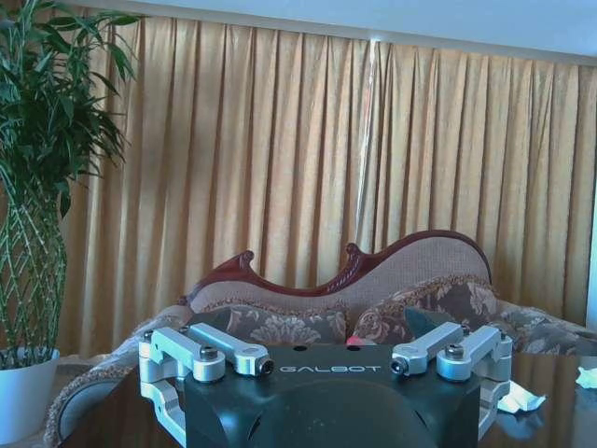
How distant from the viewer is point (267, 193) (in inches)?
98.24

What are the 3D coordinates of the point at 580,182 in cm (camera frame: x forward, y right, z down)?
(267.5, 206.4, -34.0)

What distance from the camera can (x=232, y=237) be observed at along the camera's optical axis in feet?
8.12

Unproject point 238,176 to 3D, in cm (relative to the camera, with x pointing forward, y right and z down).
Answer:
(247.6, -41.4, -34.9)

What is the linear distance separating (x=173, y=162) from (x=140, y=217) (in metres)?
0.42

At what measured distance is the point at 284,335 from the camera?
5.471 ft

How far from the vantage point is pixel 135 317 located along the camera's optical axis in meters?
2.43

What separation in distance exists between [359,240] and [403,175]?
1.864 ft

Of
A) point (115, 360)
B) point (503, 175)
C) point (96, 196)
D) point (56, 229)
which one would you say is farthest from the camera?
point (503, 175)

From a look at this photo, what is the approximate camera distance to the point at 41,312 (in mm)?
1740

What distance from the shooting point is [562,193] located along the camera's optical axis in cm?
268.5

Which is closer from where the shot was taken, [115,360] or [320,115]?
[115,360]

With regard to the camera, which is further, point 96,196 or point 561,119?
point 561,119

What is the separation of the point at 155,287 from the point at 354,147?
1656 millimetres

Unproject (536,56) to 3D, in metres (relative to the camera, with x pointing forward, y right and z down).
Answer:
(2.613, 1.701, -1.237)

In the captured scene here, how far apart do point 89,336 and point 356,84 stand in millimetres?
2463

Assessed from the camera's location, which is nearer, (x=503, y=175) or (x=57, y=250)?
(x=57, y=250)

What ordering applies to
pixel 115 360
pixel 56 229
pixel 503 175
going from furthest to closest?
pixel 503 175, pixel 56 229, pixel 115 360

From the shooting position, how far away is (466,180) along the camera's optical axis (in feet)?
8.67

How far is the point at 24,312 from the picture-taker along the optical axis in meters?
1.70

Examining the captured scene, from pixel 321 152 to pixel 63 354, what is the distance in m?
2.16

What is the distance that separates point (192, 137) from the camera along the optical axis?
96.36 inches

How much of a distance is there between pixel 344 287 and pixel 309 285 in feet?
1.90
